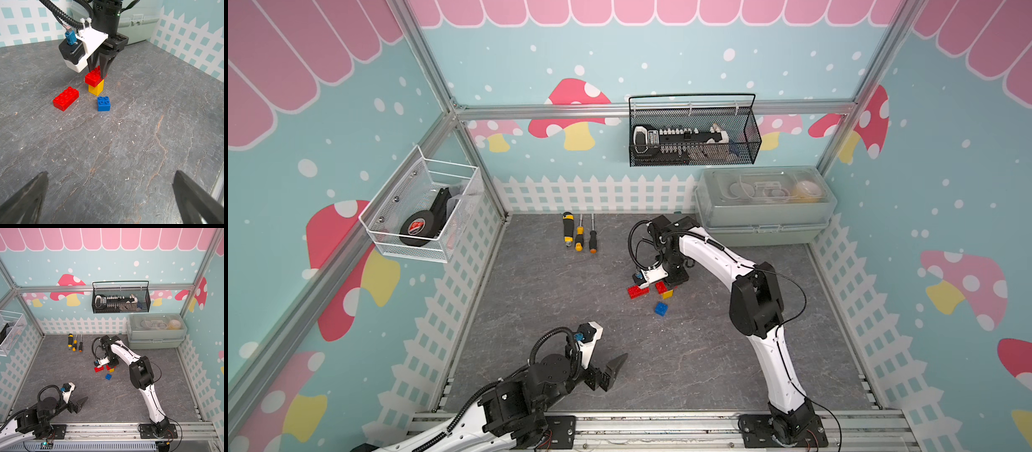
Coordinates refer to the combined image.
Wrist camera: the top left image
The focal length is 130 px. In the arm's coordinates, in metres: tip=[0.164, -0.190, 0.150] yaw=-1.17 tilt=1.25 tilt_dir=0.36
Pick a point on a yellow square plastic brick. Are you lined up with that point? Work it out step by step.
Yellow square plastic brick: pixel (95, 88)
Spot straight below the gripper: (99, 211)
Offset right in the picture ≈ -0.024 m
Offset up in the picture ≈ 0.249 m
Picture right, in the arm's axes = (cos(yaw), sin(yaw)) = (cos(-1.17), sin(-1.17)) = (0.390, -0.921)
Picture up, in the arm's axes = (-sin(yaw), cos(yaw)) = (0.921, 0.390)
Move = offset right * picture right + offset up * picture up = -0.024 * (0.390, -0.921) + 0.249 * (0.921, 0.390) = (0.220, 0.119) m
New position = tip + move = (0.164, -0.190) + (0.220, 0.119) = (0.384, -0.071) m
Distance to move = sqrt(0.220^2 + 0.119^2) = 0.250 m
Lined up (within 0.02 m)? 0.250 >= 0.02, so no
